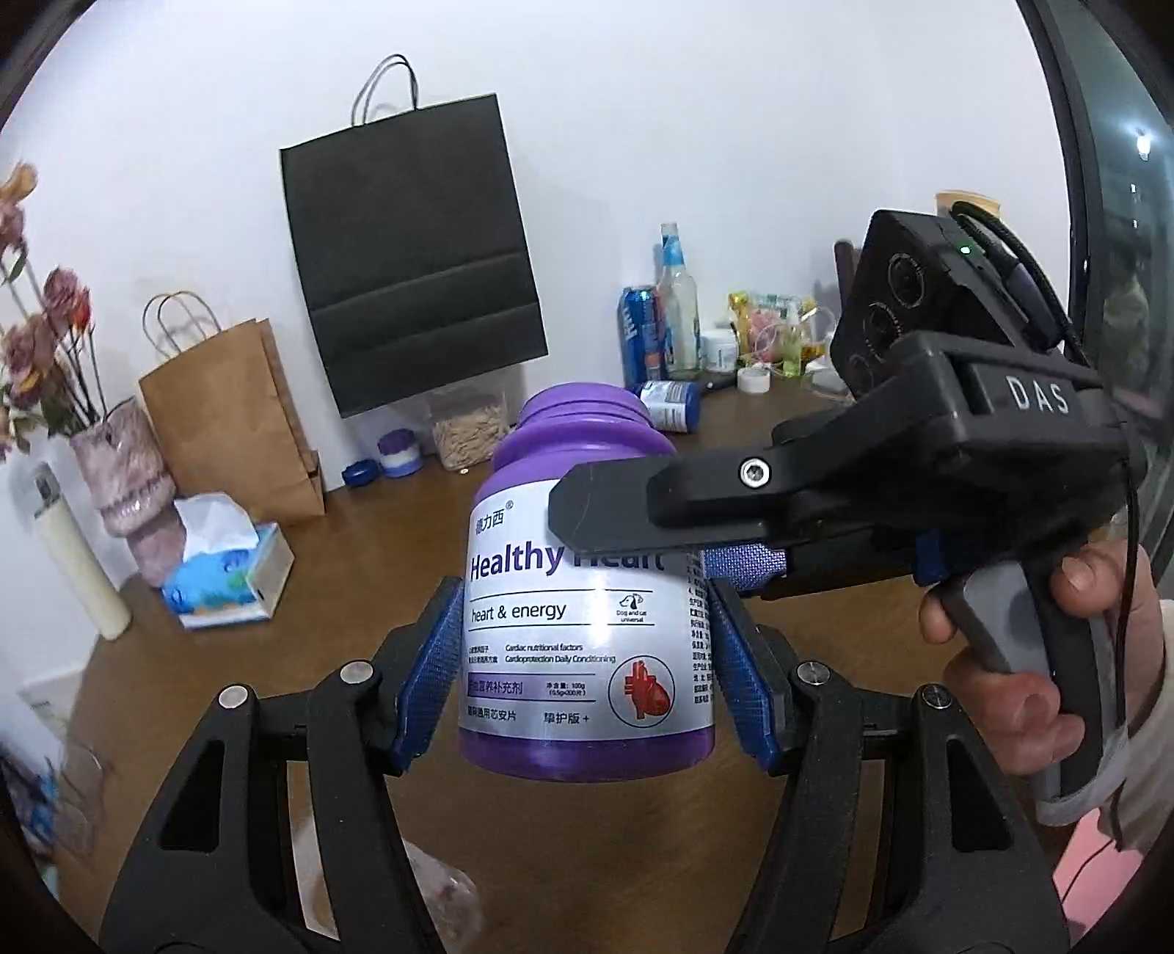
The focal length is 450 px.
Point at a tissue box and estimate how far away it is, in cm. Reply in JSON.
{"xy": [226, 588], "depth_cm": 31.9}
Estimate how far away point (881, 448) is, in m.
0.06
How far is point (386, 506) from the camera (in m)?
0.52
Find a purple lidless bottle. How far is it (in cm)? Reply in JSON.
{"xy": [585, 660], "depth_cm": 7.9}
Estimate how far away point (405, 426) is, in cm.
61.3
